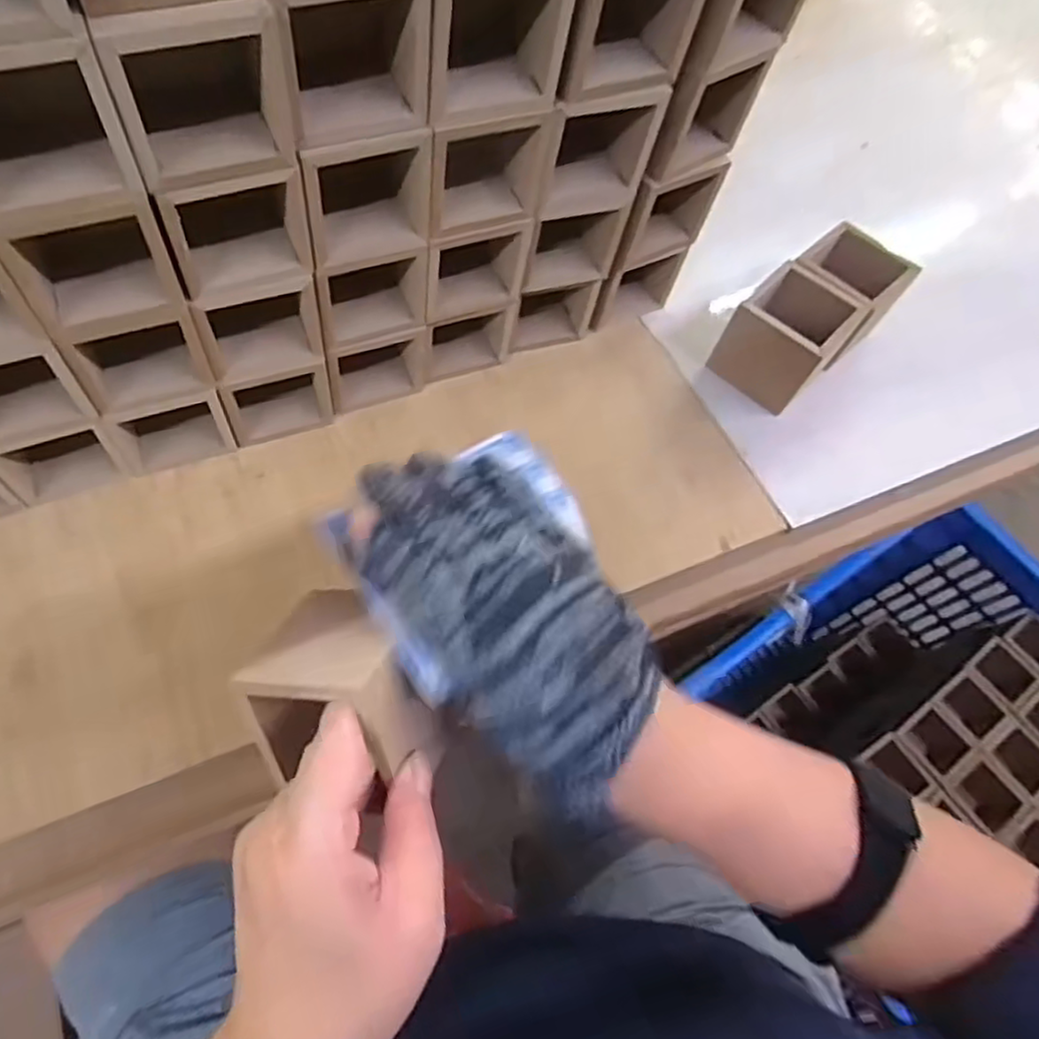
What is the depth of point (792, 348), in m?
0.427
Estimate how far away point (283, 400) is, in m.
0.400
